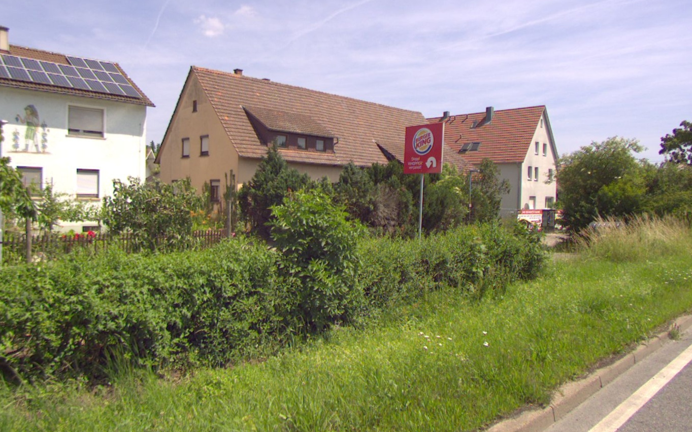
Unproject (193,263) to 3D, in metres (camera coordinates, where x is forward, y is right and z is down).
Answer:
(5.48, -1.71, 0.51)

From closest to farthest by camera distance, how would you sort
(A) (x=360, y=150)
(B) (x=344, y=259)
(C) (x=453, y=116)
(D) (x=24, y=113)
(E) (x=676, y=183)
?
1. (B) (x=344, y=259)
2. (D) (x=24, y=113)
3. (E) (x=676, y=183)
4. (A) (x=360, y=150)
5. (C) (x=453, y=116)

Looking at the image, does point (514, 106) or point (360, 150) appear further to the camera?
point (514, 106)

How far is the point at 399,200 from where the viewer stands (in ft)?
82.4

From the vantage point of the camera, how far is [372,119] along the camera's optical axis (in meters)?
41.6

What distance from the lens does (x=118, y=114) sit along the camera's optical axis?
76.1 ft

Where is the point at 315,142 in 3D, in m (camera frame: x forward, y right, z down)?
(32.90, -2.04, -4.66)

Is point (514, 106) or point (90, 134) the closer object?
point (90, 134)

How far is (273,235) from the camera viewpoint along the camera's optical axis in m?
6.68

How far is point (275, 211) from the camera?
6.71 meters

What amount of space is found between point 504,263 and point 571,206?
18459 millimetres

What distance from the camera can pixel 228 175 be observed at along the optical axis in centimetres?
2913

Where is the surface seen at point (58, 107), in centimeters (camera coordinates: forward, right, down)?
(2119, -1288, -467)

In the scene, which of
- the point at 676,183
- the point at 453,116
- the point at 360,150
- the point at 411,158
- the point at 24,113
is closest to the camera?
the point at 411,158

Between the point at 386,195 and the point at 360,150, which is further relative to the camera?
the point at 360,150

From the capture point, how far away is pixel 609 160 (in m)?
26.9

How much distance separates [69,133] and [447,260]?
63.5 ft

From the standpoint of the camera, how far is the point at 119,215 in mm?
6923

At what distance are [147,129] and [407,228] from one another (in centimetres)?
1374

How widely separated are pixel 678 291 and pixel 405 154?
5260 mm

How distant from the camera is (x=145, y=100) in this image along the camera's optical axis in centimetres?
2386

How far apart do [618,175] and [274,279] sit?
24.6 m

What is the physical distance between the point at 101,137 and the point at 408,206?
49.8 ft
